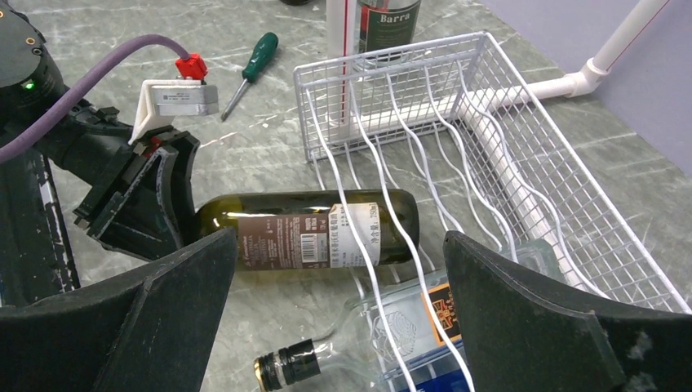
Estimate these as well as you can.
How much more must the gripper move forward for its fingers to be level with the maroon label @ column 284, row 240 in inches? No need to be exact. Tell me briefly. Roughly 3 in.
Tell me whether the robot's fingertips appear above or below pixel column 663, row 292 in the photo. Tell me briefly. In the photo, the robot's fingertips are above pixel column 663, row 292.
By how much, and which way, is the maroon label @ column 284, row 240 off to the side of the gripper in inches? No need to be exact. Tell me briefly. Around 2 in to the left.
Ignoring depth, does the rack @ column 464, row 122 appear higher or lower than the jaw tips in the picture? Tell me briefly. The rack @ column 464, row 122 is higher in the picture.
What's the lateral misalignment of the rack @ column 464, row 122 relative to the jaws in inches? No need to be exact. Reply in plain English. 6 in to the right to line up with the rack.
